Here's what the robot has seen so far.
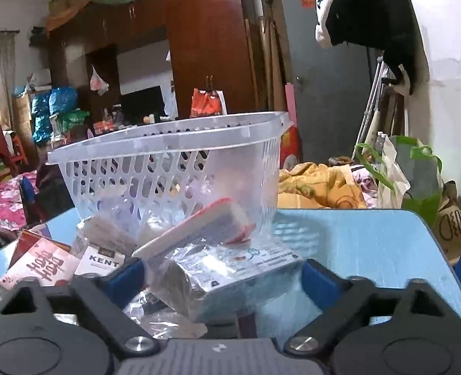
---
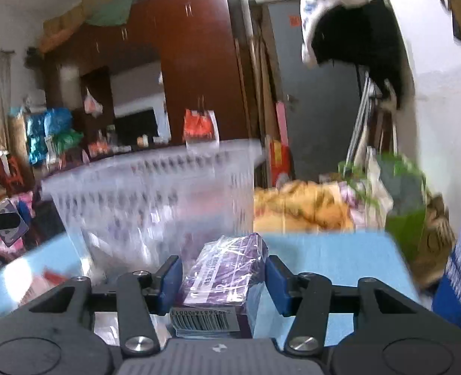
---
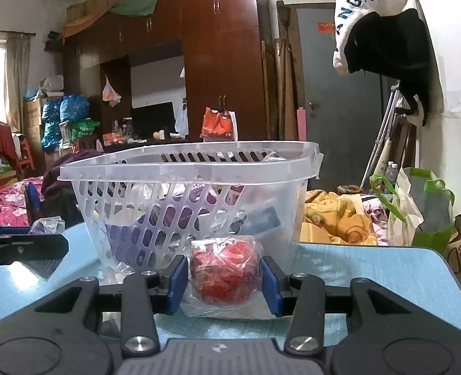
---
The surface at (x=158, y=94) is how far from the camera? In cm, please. 319.6 centimeters
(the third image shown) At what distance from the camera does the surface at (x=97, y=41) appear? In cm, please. 281.5 centimeters
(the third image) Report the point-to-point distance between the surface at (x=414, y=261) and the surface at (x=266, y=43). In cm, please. 254.5 centimeters
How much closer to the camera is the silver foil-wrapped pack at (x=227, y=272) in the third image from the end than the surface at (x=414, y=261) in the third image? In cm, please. 15.1 centimeters
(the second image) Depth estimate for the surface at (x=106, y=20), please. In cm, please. 252.6 centimeters
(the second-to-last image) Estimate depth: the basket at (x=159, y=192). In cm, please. 25.9 centimeters
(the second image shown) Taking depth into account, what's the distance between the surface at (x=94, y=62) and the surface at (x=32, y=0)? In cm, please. 161.0 centimeters
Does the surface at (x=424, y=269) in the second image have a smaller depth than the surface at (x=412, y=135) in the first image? Yes
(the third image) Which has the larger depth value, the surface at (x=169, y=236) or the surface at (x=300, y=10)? The surface at (x=300, y=10)
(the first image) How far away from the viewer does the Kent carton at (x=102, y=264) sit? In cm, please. 20.7 centimeters
